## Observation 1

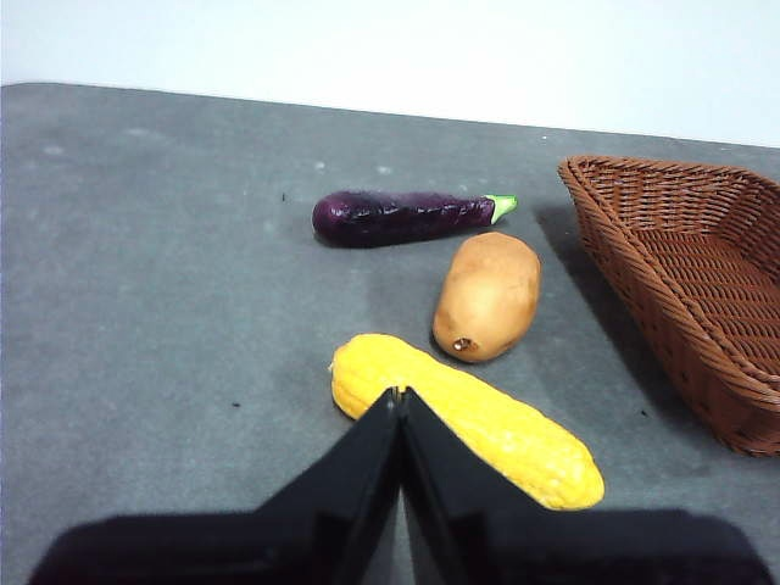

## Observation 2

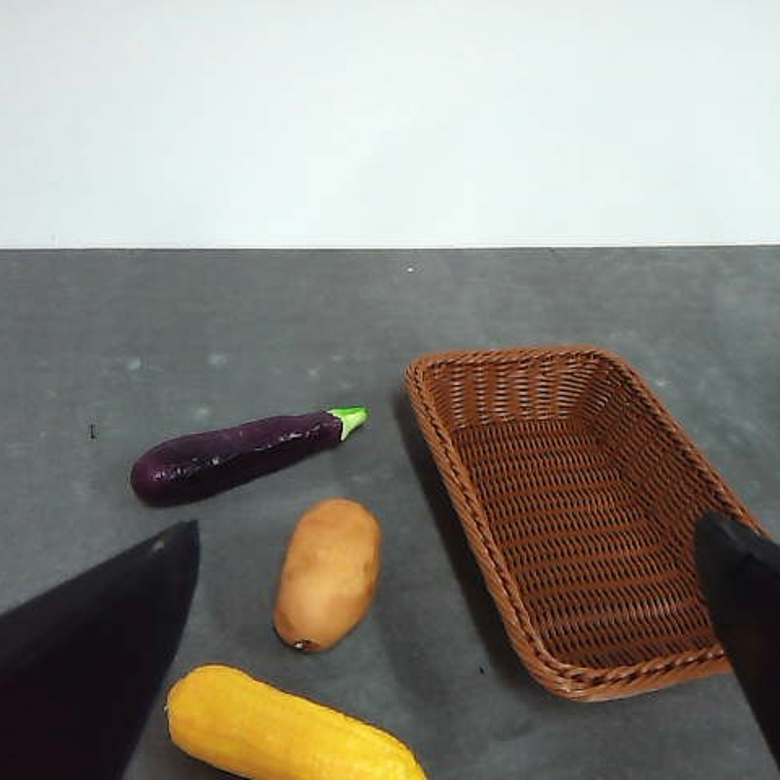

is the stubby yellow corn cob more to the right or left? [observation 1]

Right.

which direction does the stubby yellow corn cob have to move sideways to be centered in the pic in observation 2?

Right.

